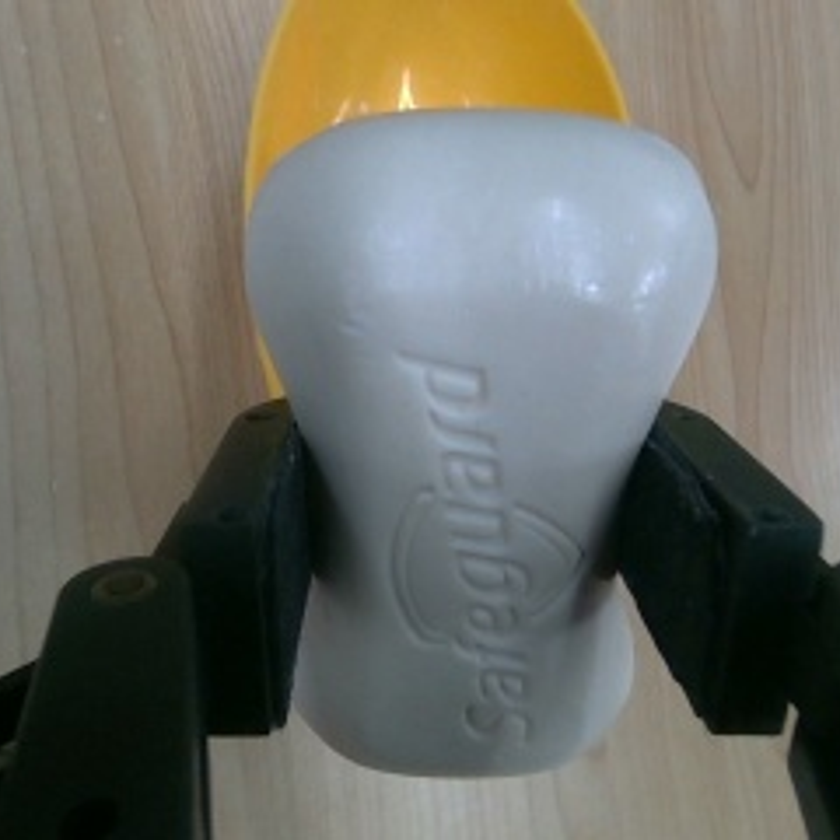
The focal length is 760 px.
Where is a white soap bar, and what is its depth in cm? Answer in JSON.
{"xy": [481, 243], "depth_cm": 7.4}
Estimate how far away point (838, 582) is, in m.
0.068
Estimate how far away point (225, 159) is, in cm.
18.4
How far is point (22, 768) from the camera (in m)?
0.050
